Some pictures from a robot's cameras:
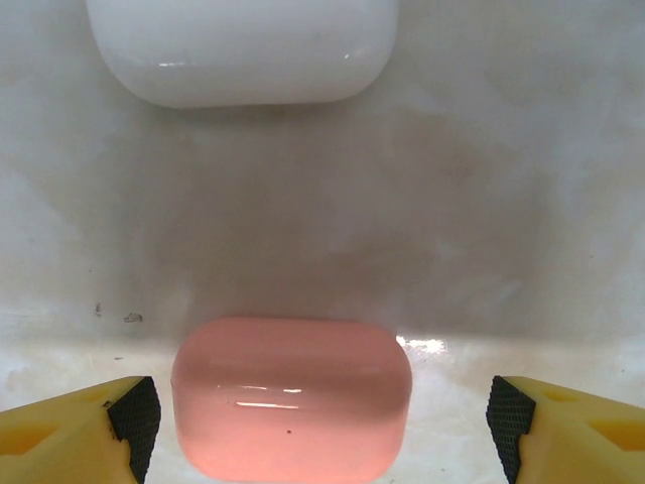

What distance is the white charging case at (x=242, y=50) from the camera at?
approx. 7.2 centimetres
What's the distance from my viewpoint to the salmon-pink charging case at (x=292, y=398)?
approx. 8.6 centimetres
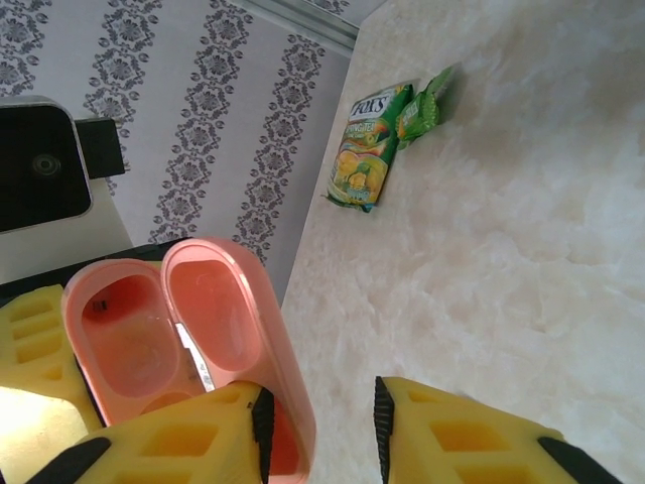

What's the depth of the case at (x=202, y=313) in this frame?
approx. 8.9 centimetres
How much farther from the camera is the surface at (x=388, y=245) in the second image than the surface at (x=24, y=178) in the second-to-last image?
31.5 centimetres
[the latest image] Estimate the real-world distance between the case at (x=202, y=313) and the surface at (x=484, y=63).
approx. 34.5 centimetres
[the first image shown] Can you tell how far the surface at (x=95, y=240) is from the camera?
approx. 10.2 centimetres
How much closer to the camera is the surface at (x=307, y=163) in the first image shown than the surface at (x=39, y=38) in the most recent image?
46.3 centimetres
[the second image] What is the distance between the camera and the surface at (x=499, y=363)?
approx. 25.3 centimetres
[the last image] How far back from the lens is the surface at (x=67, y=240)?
approx. 15.0 centimetres
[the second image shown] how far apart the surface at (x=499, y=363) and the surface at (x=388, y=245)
approx. 18.2 centimetres
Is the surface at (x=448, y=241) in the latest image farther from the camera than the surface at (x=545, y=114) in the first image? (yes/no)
yes
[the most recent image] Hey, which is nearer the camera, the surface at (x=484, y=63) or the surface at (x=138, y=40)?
the surface at (x=484, y=63)
